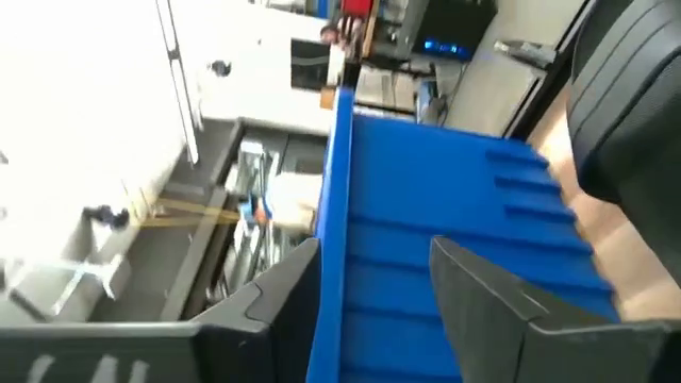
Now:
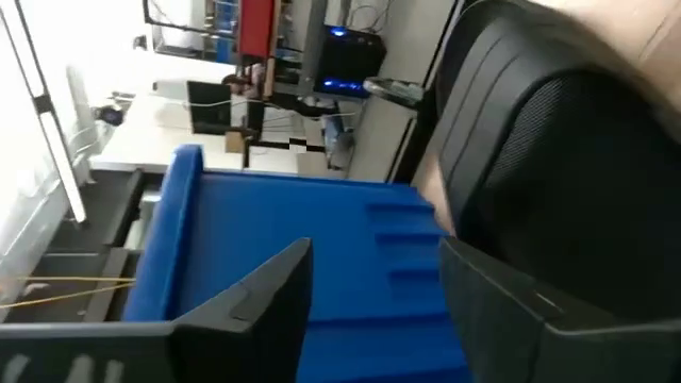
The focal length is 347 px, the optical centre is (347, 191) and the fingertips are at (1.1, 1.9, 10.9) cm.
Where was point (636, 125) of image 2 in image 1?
out of view
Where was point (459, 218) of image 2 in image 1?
[581, 169]
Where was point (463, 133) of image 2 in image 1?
[601, 88]
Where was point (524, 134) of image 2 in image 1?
[663, 91]
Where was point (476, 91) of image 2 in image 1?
[623, 50]
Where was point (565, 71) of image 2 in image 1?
out of view
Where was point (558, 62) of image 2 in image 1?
out of view
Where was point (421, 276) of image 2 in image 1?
[533, 216]
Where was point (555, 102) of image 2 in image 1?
out of view
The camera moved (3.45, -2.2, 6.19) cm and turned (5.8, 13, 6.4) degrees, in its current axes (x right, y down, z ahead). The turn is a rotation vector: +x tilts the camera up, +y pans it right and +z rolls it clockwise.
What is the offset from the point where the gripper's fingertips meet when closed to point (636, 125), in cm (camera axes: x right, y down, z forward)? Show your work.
Same point in image 1: out of view, so can't triangulate
Depth by eye ≈ 11.1 cm
Right of the camera ≈ 9.4 cm
Down from the camera ≈ -2.2 cm
Offset = (right, down, depth) − fingertips = (9.4, -2.2, 11.1) − (1.1, 1.9, 10.9) = (8.3, -4.1, 0.2) cm
Is that point where the fingertips would close? no
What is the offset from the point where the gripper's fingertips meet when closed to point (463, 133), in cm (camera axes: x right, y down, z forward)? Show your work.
Same point in image 1: (601, 88)
Lens distortion: small, but the shift is too small to rely on once the turn is undone
Depth by eye ≈ 16.4 cm
Right of the camera = (x − centre x) × depth ÷ focal length = (463 − 347) × 16.4 ÷ 347 = 5.5 cm
Down from the camera = (y − centre y) × depth ÷ focal length = (133 − 191) × 16.4 ÷ 347 = -2.7 cm
Offset = (right, down, depth) − fingertips = (5.5, -2.7, 16.4) − (1.1, 1.9, 10.9) = (4.4, -4.6, 5.5) cm
Is that point where the fingertips would close? no
